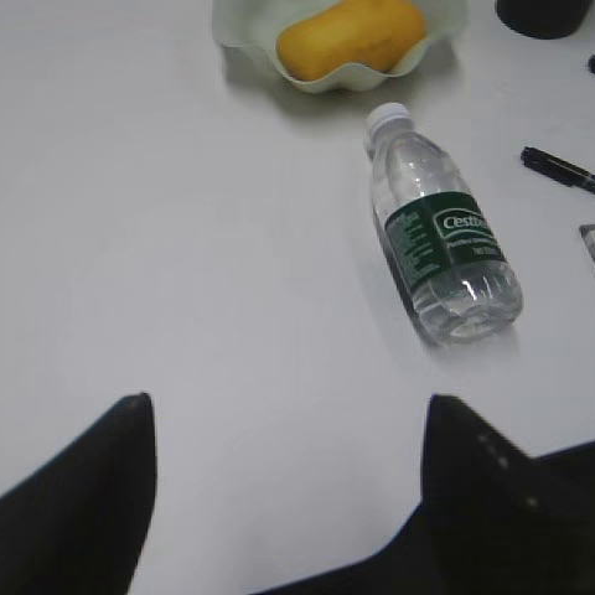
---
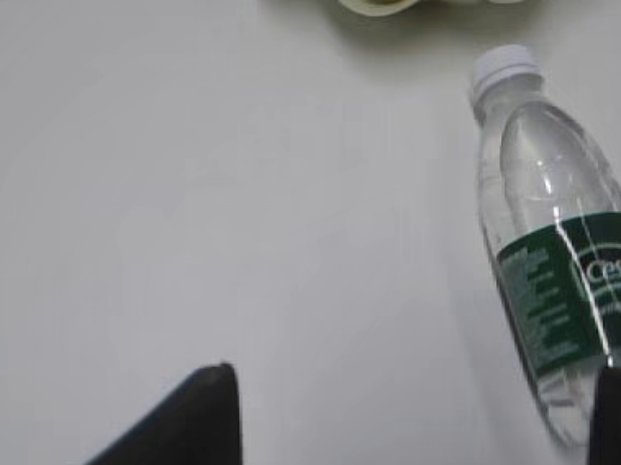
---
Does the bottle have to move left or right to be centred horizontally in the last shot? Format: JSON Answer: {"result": "left"}
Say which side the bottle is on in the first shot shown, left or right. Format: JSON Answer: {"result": "right"}
